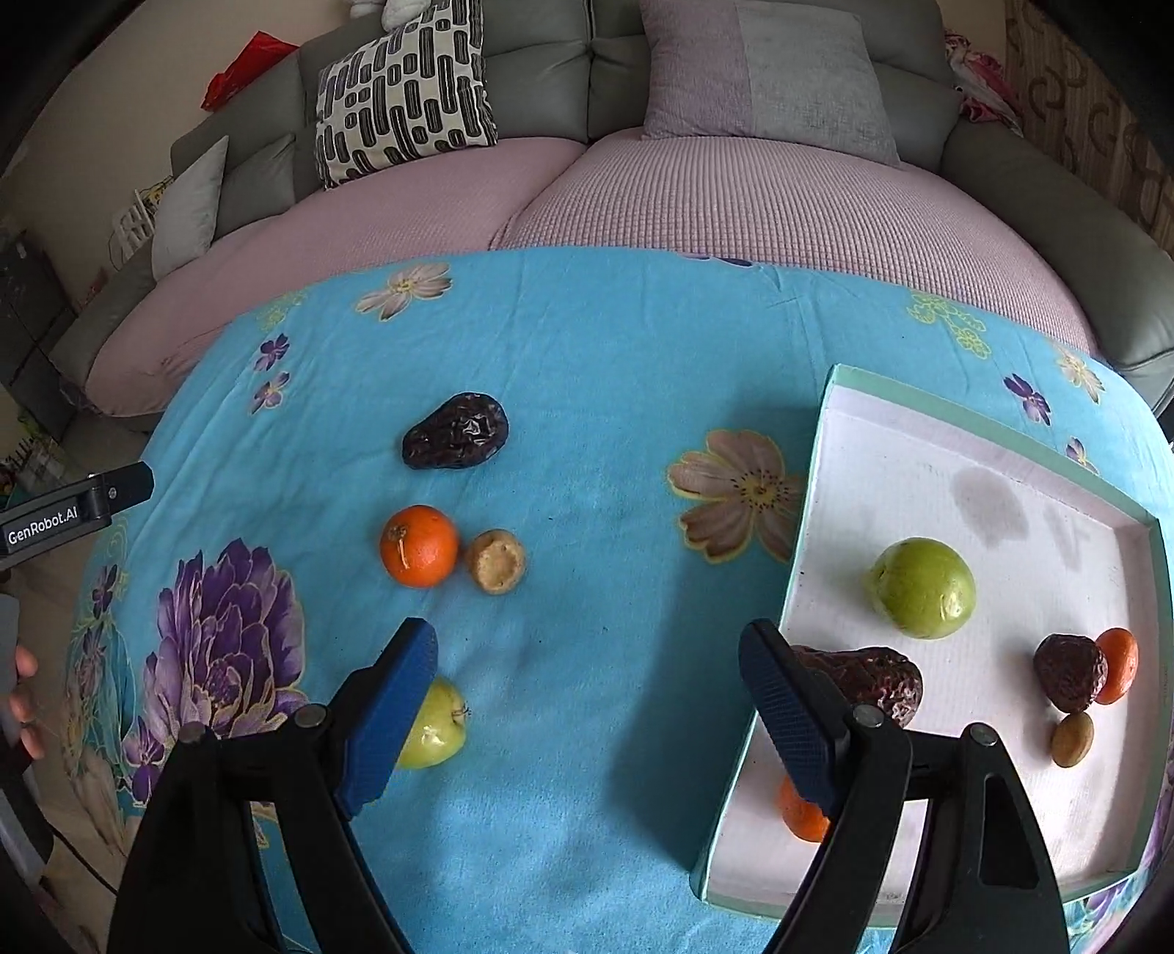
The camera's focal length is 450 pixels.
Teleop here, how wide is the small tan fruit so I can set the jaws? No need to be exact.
Approximately 24 mm.
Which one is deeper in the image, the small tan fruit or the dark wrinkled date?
The dark wrinkled date.
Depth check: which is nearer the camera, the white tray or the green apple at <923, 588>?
The green apple.
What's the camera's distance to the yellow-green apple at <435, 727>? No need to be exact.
Approximately 137 mm.
